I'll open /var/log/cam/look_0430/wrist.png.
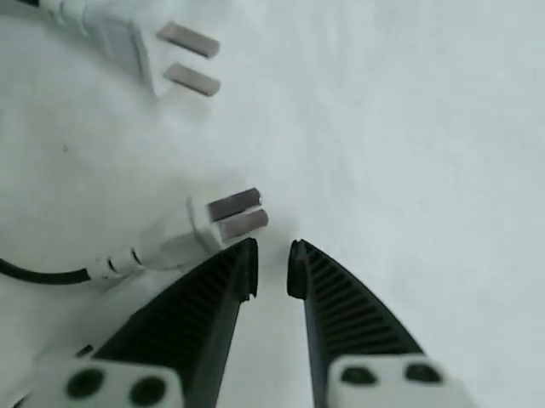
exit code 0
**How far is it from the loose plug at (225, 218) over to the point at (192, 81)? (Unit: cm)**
4.6 cm

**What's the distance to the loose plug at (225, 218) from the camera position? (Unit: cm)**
12.9 cm

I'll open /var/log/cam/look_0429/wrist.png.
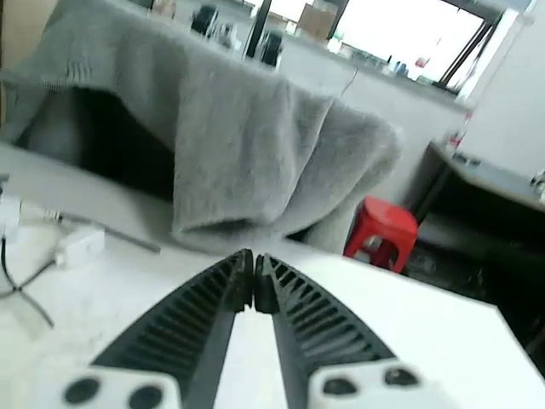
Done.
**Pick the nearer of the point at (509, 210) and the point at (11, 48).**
the point at (11, 48)

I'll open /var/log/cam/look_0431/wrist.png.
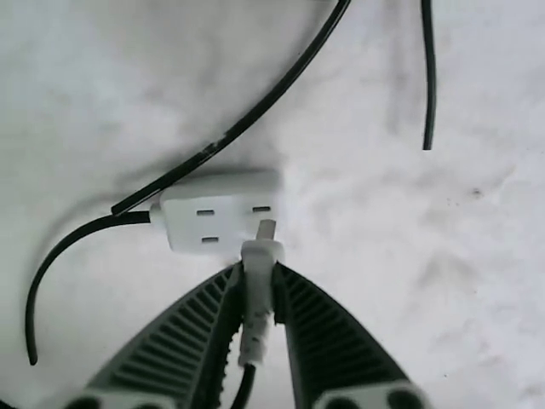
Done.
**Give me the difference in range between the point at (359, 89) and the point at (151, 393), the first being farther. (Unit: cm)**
7.9 cm

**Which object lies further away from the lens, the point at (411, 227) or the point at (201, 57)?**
the point at (411, 227)

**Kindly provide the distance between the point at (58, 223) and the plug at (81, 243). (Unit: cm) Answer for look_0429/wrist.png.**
5.9 cm

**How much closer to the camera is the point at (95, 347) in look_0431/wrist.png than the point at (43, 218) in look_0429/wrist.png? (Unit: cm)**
23.4 cm

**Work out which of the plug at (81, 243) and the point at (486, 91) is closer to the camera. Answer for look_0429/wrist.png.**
the plug at (81, 243)

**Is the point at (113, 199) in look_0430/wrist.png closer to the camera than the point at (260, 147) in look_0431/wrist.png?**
yes

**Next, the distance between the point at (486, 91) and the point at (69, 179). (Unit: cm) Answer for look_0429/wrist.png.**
268.7 cm

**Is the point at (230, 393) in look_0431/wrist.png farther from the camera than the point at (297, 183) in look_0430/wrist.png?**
yes

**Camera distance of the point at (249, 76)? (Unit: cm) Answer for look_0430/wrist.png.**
13.0 cm

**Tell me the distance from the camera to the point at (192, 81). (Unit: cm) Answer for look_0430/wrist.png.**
12.6 cm

